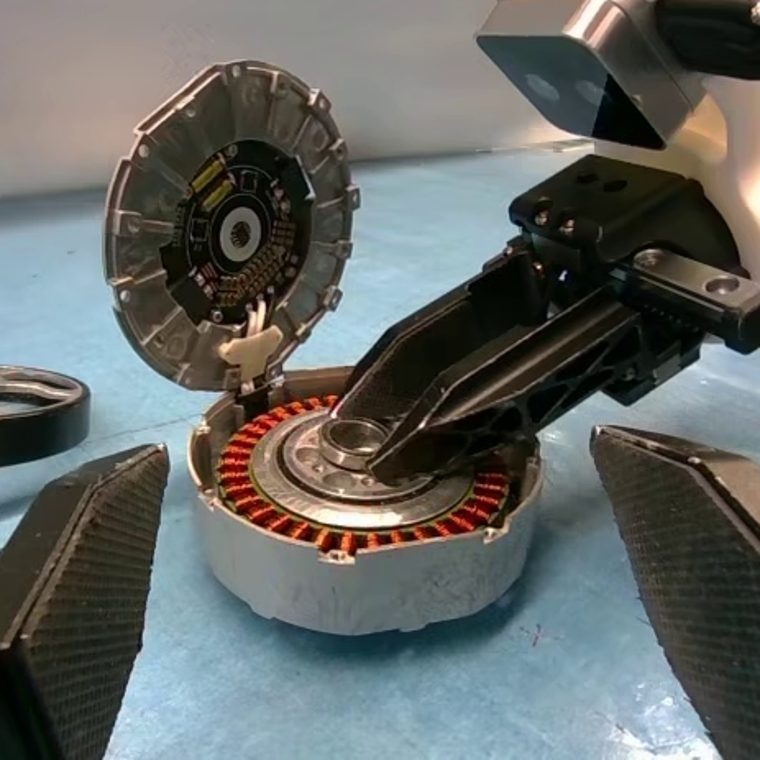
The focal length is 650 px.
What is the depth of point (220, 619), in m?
0.16
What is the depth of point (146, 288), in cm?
16.8
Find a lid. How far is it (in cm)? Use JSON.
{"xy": [232, 197], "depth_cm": 18.6}
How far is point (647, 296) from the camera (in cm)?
14.8
